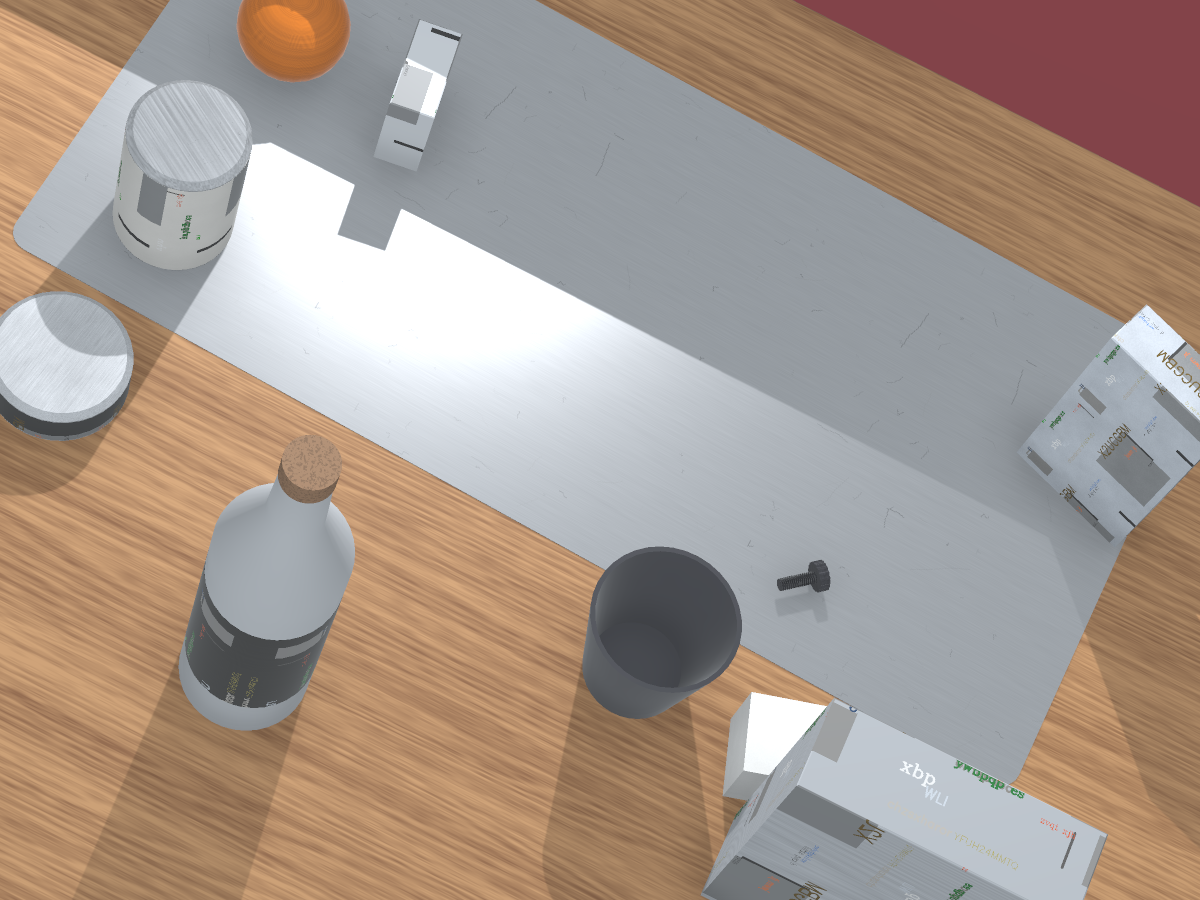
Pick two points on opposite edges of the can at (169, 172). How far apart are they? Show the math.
Actual span ≈ 7.2 cm
Endpoints: (120, 161), (241, 189)
Span in pixels = √((241 - 120)² + (189 - 161)²) = 124 px
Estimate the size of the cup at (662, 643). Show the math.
Actual span ≈ 10.0 cm
Endpoints: (652, 716), (676, 548)
Span in pixels = √((676 - 652)² + (716 - 548)²) = 170 px
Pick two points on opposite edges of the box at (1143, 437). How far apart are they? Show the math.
Actual span ≈ 8.6 cm
Endpoints: (1079, 376), (1183, 476)
Span in pixels = √((1183 - 1079)² + (476 - 376)²) = 144 px
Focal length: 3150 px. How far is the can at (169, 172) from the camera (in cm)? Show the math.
Distance from the camera = focal length × actual span / span in pixels = 3150 × 7.2 / 124 = 182.9 cm
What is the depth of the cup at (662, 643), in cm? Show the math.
Distance from the camera = focal length × actual span / span in pixels = 3150 × 10.0 / 170 = 185.3 cm
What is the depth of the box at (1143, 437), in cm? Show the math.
Distance from the camera = focal length × actual span / span in pixels = 3150 × 8.6 / 144 = 188.1 cm
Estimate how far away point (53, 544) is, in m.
1.83
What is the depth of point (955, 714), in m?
1.91
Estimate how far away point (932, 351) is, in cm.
201.0
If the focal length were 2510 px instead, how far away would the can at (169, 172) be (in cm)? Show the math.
Distance from the camera = focal length × actual span / span in pixels = 2510 × 7.2 / 124 = 145.7 cm
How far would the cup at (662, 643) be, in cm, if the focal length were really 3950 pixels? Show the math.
Distance from the camera = focal length × actual span / span in pixels = 3950 × 10.0 / 170 = 232.4 cm
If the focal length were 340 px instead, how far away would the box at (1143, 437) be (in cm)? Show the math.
Distance from the camera = focal length × actual span / span in pixels = 340 × 8.6 / 144 = 20.3 cm
